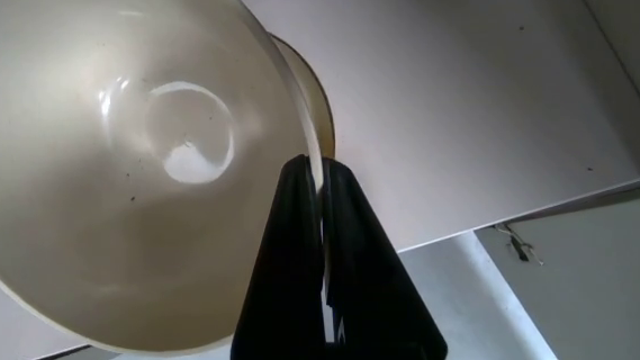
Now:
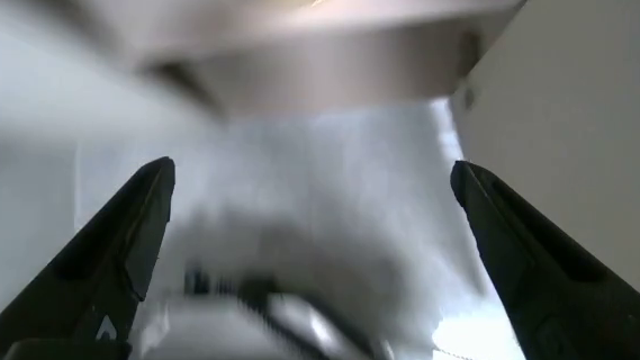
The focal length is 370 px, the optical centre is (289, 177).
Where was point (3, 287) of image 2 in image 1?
out of view
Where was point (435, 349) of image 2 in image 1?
out of view
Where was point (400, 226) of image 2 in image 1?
out of view
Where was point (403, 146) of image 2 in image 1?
[432, 290]
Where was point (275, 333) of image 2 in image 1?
out of view
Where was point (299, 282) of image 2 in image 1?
out of view
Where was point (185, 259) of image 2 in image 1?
out of view
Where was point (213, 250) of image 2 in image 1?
out of view
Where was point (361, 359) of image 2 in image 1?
out of view
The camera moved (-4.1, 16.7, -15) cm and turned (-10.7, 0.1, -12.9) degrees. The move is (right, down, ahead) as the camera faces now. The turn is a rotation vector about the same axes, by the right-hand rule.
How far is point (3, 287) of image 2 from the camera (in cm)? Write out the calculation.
Match in image 1: out of view, so can't triangulate
Depth by eye ≈ 68.2 cm
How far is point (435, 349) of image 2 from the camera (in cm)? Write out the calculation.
Match in image 1: out of view, so can't triangulate
Depth by eye ≈ 68.8 cm
